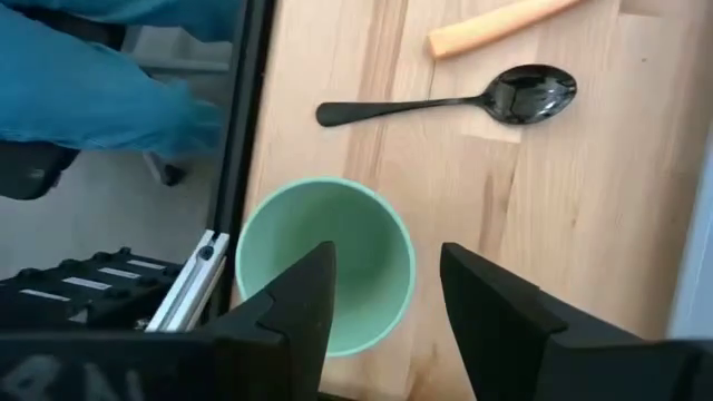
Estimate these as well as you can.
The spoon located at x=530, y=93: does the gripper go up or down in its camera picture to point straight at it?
up
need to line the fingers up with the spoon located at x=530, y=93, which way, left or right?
right
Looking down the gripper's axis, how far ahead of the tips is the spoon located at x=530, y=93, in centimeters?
about 14.1 cm
